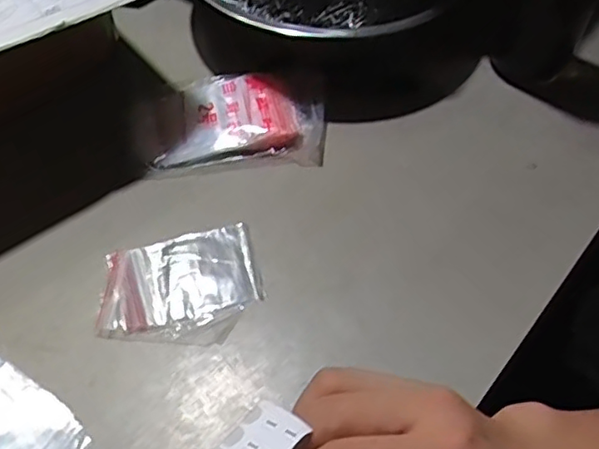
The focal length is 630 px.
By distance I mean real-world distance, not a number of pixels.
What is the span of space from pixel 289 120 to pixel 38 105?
18.8 centimetres

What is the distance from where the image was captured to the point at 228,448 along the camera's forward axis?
257mm

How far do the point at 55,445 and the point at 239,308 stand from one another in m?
0.131

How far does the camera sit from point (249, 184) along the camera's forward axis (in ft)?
1.547

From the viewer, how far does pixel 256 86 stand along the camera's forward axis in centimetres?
50.8

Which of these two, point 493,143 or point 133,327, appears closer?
point 133,327

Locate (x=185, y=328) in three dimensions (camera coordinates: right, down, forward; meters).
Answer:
(-0.072, 0.065, 0.395)

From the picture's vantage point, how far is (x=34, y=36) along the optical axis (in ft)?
1.248

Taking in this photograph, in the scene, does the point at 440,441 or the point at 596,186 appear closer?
the point at 440,441

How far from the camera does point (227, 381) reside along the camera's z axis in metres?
0.378

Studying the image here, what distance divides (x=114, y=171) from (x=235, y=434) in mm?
265

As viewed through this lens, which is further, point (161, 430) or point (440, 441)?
point (161, 430)

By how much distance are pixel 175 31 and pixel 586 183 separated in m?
0.387

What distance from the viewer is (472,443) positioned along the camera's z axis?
9.78 inches

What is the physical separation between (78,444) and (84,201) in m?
0.178

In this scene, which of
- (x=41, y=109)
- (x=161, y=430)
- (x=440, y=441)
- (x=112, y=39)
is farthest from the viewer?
(x=112, y=39)

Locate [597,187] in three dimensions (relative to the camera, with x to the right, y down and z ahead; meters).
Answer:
(0.245, -0.030, 0.514)

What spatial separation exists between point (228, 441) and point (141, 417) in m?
0.123

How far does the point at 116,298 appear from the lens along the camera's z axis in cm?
40.5

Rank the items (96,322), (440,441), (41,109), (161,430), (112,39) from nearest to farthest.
(440,441) → (161,430) → (96,322) → (41,109) → (112,39)

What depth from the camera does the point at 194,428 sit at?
36.1 cm

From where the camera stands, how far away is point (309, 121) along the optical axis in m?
0.498

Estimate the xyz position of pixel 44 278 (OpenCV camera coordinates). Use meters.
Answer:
(-0.169, 0.036, 0.415)
